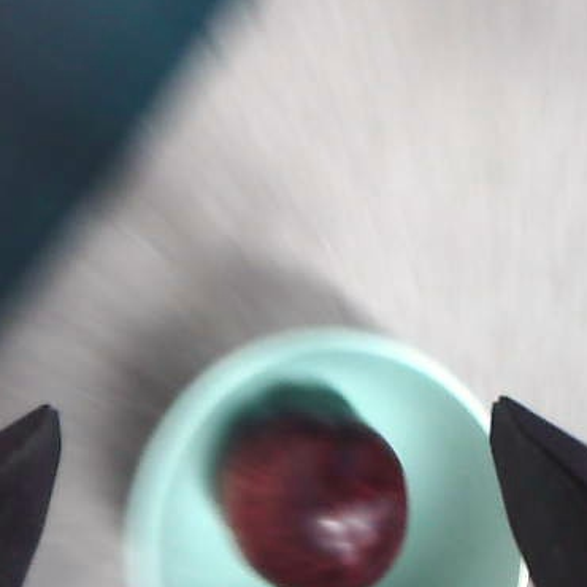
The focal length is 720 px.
From where this photo was taken, how far away is the red apple? No need to be exact.
21 centimetres.
Could you tell me the side and height adjustment to line the gripper up with the red apple? No need to be exact.
Right: 1 centimetre and down: 7 centimetres.
Along the gripper's axis, how far is the bowl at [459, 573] ahead of the jaws? No need to be exact.
9 centimetres.
Gripper-to-bowl alignment offset, please. No need to be exact.
Right: 6 centimetres and down: 12 centimetres.
